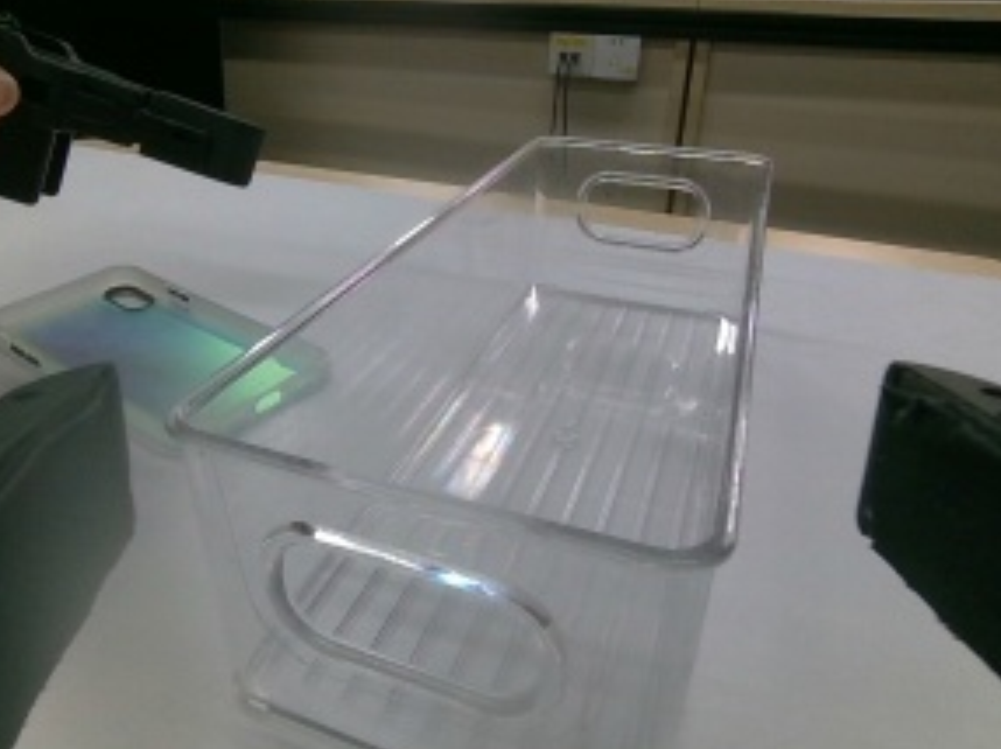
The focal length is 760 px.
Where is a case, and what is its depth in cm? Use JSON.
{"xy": [470, 519], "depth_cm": 11.7}
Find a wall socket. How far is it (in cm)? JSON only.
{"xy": [600, 54], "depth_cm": 142.3}
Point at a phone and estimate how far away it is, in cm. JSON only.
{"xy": [120, 316], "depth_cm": 34.5}
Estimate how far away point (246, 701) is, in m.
0.167
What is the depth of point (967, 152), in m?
1.293
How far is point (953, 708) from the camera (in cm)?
16.7
